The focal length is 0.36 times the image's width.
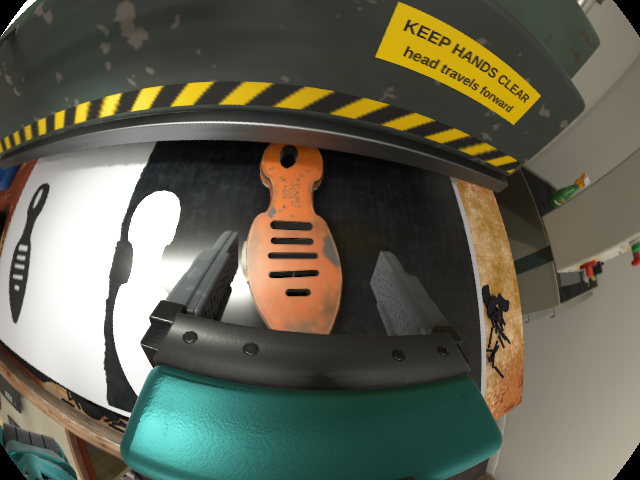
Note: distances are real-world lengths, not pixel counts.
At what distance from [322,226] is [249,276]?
0.093 m

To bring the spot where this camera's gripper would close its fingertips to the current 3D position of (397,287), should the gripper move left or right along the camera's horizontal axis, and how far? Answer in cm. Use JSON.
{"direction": "right", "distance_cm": 4.9}

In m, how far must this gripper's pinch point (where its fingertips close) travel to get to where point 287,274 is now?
0.087

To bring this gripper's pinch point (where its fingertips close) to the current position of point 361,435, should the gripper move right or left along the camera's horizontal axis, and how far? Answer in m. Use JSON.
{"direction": "right", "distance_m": 0.017}

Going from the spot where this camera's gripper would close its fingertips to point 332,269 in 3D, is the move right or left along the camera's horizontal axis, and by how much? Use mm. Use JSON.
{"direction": "right", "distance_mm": 20}

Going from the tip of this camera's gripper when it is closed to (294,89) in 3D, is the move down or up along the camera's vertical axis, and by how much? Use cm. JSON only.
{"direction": "up", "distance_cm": 13.8}

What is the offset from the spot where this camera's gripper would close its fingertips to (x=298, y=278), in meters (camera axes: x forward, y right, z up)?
(0.067, -0.013, -0.024)

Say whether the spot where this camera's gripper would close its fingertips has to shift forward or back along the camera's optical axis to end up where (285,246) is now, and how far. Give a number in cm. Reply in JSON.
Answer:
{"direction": "forward", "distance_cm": 7.7}

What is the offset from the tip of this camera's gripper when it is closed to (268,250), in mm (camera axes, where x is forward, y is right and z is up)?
(72, -44, 3)

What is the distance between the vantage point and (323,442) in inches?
1.34

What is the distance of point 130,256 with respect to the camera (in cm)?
20.4

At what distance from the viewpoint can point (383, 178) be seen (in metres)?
0.317

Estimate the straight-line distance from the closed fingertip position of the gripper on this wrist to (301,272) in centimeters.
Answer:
8.1

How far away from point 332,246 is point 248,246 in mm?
87

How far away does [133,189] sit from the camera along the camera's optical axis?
0.235 m

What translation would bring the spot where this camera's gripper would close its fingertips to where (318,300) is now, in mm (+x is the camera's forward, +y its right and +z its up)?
(63, 6, -45)

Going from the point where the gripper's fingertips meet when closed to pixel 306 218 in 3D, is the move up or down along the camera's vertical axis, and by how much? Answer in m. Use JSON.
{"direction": "up", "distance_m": 0.037}

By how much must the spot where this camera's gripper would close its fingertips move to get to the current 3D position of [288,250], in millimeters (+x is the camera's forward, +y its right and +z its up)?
(76, -24, 3)

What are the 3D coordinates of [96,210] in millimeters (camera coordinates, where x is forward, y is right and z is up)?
(210, -316, 42)

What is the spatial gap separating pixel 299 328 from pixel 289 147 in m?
0.223
